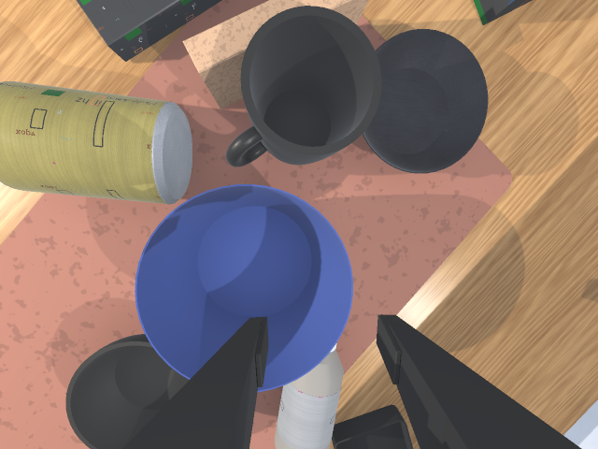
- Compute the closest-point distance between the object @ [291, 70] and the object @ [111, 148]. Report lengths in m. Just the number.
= 0.038
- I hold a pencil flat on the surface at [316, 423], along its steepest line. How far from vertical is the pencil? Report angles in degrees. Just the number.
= 84
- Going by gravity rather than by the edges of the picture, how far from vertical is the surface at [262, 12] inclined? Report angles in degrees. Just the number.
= 90
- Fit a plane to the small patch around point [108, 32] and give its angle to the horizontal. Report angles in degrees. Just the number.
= 0
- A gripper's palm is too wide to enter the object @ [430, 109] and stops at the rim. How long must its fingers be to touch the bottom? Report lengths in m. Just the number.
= 0.024
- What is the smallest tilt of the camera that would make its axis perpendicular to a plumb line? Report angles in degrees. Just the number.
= 82
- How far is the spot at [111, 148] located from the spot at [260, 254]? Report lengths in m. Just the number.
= 0.136
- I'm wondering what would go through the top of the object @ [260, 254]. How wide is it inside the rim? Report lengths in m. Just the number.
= 0.133
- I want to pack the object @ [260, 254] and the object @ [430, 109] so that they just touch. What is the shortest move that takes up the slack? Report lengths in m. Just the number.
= 0.076
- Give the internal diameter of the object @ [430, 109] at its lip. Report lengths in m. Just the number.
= 0.112
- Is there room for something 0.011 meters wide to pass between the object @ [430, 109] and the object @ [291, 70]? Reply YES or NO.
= NO
